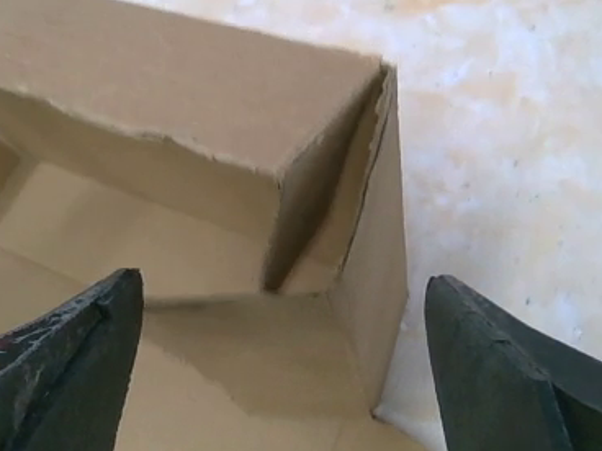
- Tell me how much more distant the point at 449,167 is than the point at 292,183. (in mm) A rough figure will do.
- 203 mm
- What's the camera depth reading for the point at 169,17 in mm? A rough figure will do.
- 187 mm
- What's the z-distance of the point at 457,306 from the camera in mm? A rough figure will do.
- 122 mm
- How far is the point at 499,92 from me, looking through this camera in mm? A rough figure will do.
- 360 mm
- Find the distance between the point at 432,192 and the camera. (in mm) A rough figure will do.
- 345 mm
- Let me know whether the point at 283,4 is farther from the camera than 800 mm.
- nope
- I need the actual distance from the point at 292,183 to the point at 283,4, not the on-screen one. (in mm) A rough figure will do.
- 298 mm
